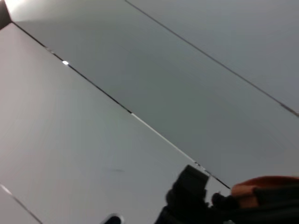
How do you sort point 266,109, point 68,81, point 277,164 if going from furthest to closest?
point 68,81, point 277,164, point 266,109

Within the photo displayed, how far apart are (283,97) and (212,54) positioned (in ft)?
0.552

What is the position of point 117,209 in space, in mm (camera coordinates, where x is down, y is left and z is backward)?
(272, 98, -799)

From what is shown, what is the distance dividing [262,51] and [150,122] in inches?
17.55

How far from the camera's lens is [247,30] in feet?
1.718

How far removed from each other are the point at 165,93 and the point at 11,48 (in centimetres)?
59.0

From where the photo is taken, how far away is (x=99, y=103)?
93.2cm

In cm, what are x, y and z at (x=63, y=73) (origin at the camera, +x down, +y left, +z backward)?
(-13.5, 30.2, -96.6)

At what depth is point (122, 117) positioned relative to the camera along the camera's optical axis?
3.016 feet

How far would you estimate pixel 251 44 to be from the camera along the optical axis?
1.761 ft

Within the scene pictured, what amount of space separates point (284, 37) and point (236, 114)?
9.14 inches

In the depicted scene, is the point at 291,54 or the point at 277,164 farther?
the point at 277,164

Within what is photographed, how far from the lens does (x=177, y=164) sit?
872mm

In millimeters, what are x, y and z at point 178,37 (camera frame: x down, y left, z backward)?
(-168, -57, -629)

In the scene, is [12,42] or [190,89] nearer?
[190,89]

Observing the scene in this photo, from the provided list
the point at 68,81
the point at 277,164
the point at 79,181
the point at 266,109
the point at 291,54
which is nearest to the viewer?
the point at 291,54

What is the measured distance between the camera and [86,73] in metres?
0.944

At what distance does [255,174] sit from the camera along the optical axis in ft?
2.550

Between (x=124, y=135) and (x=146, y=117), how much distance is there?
0.086 metres

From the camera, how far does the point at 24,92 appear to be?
922 millimetres

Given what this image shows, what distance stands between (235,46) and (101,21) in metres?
0.368

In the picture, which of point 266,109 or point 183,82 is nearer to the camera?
point 266,109

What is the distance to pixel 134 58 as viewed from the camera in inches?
29.96
